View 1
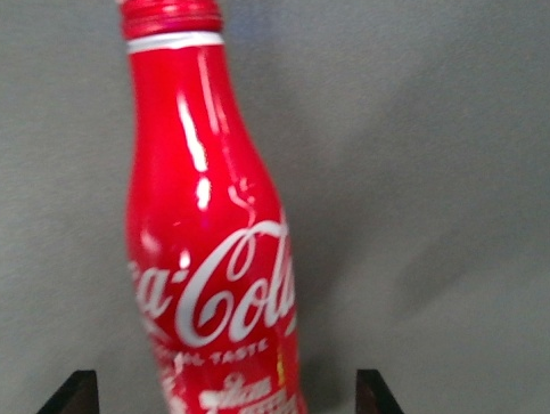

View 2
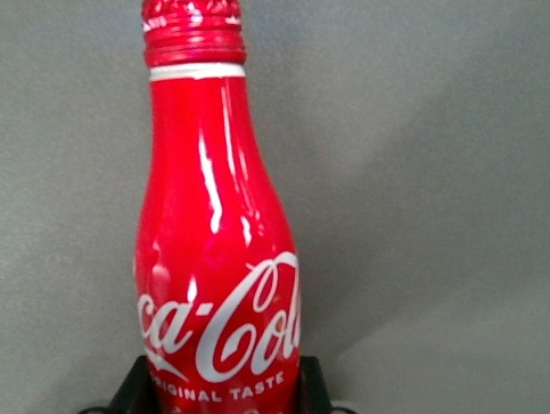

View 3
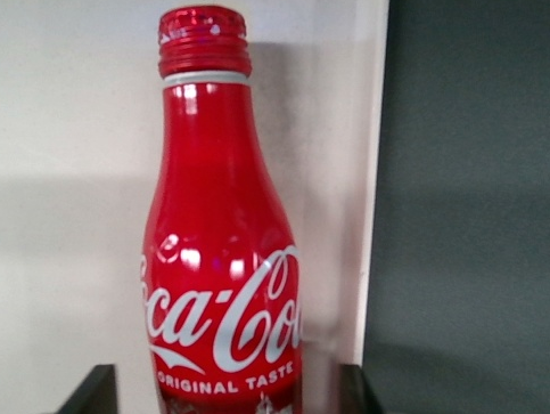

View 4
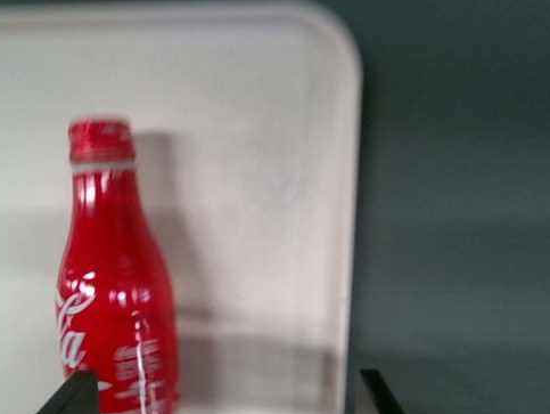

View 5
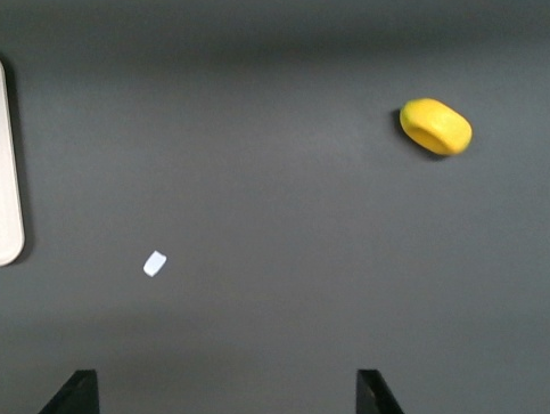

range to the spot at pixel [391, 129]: 0.554 m
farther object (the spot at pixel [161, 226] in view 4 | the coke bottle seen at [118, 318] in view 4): the spot at pixel [161, 226] in view 4
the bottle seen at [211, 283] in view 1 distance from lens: 0.111 m
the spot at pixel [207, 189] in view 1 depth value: 0.111 m
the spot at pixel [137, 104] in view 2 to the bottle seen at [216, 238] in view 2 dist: 0.071 m
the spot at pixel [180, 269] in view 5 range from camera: 0.543 m
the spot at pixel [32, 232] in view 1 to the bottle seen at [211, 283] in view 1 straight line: 0.087 m
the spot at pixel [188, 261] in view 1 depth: 0.110 m
